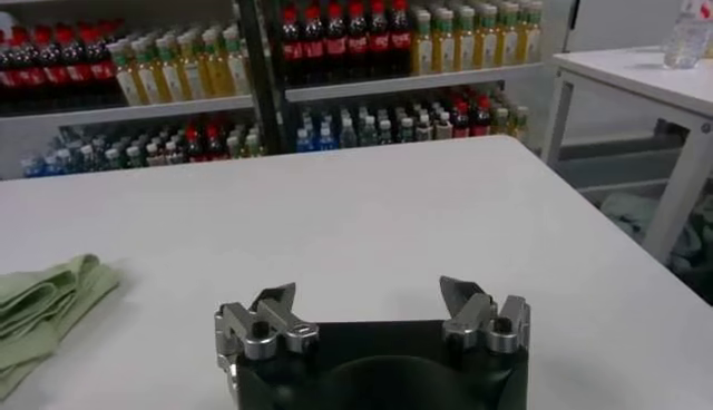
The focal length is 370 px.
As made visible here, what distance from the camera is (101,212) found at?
0.491 metres

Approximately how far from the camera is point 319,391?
13.4 centimetres

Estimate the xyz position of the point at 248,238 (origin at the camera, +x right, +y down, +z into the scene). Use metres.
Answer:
(-0.127, 0.033, 0.421)

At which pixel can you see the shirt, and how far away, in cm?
(39, 302), 33.4 cm

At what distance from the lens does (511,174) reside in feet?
1.662

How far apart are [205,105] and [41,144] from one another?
0.840 metres

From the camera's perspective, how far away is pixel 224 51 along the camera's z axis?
47.94 inches

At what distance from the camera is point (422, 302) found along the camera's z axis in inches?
12.79

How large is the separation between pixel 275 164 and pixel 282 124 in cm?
69.7

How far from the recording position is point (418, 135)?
1.360m

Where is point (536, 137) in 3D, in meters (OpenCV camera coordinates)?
(0.705, -0.288, 1.474)

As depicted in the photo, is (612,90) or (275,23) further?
(275,23)

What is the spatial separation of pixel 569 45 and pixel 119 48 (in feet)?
4.702

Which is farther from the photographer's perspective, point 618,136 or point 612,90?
point 618,136

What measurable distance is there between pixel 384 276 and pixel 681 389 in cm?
22.7

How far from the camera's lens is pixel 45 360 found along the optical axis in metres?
0.298

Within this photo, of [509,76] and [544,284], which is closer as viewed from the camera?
[544,284]

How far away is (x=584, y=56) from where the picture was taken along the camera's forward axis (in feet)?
3.532
